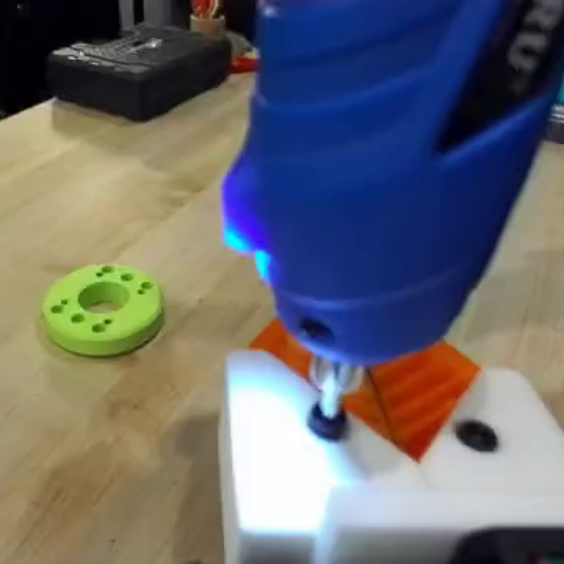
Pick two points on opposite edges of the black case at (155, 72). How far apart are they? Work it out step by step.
True size ≈ 25.9 cm
Opposite edges: (49, 72), (227, 72)
Apparent size = 227 − 49 = 178 px
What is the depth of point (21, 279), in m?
0.47
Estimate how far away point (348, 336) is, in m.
0.12
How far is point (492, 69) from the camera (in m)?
0.09
